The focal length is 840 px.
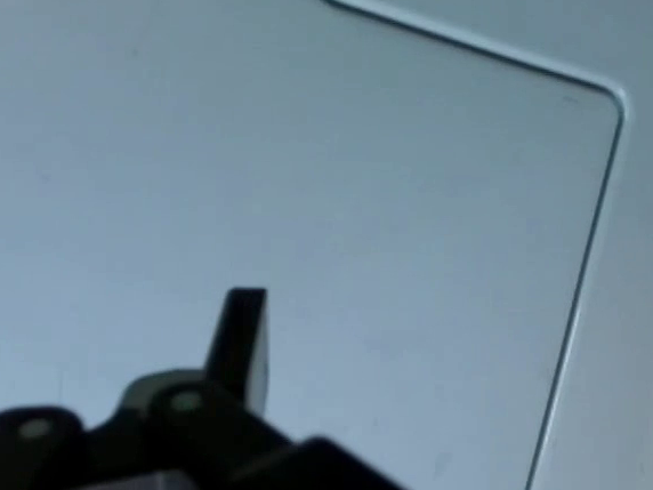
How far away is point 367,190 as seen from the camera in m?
0.42

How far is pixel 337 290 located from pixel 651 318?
0.20 metres

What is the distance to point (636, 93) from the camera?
1.499 ft

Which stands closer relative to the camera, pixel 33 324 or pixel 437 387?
pixel 33 324

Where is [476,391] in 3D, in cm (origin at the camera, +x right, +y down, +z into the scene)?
(8.2, 8.0, 46.0)

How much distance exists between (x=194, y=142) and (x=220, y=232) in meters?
0.04

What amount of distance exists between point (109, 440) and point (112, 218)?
0.28 m

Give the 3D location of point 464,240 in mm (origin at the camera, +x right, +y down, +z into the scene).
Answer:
(72, -3, 441)

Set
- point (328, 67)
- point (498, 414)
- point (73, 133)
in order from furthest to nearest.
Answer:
point (498, 414)
point (328, 67)
point (73, 133)

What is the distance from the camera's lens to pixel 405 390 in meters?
0.44

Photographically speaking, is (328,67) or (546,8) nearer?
(328,67)

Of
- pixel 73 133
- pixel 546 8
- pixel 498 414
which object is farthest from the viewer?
pixel 498 414

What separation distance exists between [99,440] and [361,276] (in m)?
0.32

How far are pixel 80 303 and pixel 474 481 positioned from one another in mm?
238

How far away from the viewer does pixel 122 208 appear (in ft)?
1.26

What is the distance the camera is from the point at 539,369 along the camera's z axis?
0.47 m

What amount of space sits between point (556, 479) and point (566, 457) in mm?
14

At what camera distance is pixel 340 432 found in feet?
1.43

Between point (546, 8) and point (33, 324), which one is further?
point (546, 8)

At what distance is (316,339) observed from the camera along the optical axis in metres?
0.42

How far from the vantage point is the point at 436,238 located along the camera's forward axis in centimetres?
43.5

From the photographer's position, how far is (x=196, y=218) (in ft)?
1.29

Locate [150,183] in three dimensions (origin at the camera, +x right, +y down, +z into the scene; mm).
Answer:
(-81, -29, 386)
